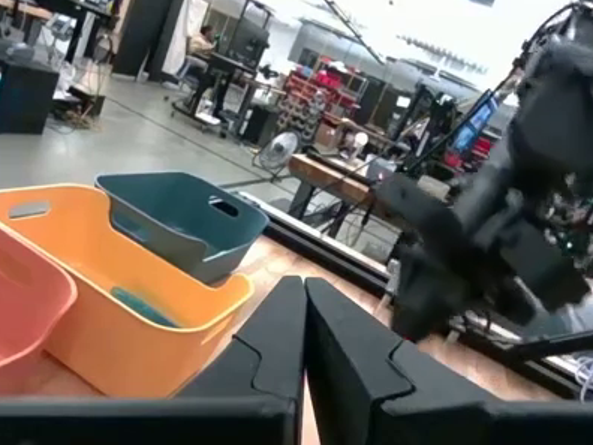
The spot at 541,98 is at a depth of 1.0 ft.
The spot at 402,3 is at a depth of 15.6 ft.
The spot at 279,98 is at a depth of 16.1 ft.
The spot at 449,348 is at a depth of 2.3 ft.
